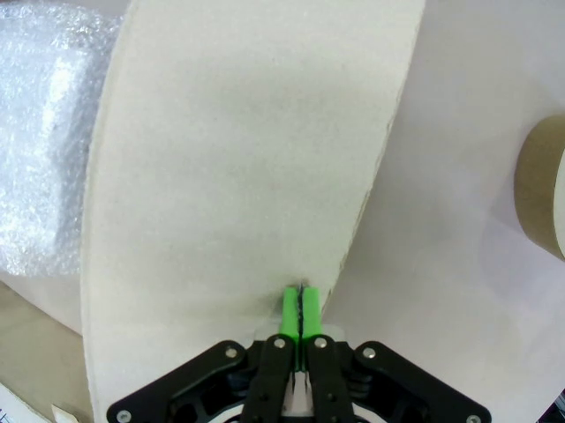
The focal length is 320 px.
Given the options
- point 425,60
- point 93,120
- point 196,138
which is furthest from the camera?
point 93,120

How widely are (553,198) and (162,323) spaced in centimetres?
22.8

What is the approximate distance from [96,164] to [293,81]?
0.085 m

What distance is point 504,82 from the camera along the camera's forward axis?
0.170 meters

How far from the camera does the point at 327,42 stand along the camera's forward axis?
0.112m

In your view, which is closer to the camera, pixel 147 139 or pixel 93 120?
pixel 147 139

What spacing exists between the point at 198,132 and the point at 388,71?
83mm

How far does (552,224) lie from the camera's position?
0.147 meters

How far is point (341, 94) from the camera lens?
0.120 m

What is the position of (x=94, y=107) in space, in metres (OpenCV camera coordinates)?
(-0.146, -0.087, 0.204)

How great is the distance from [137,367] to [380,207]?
0.577 ft

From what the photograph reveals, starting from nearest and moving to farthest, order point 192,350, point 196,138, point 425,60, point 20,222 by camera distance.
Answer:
point 196,138 < point 192,350 < point 425,60 < point 20,222

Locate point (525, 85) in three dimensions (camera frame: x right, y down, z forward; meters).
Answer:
(0.179, -0.099, 0.168)

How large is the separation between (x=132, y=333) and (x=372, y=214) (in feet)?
0.528

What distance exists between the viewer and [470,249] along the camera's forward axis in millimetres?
203

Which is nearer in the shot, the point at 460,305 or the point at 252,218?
the point at 252,218

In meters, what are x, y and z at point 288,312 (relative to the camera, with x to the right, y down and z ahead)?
(0.002, 0.037, 0.122)

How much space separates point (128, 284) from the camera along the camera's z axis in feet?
0.396

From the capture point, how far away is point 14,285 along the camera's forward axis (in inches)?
10.23

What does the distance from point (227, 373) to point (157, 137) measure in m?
0.089

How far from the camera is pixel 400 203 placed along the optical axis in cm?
20.1

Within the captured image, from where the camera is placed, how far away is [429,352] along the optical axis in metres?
0.227

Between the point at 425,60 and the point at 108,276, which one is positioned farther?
the point at 425,60
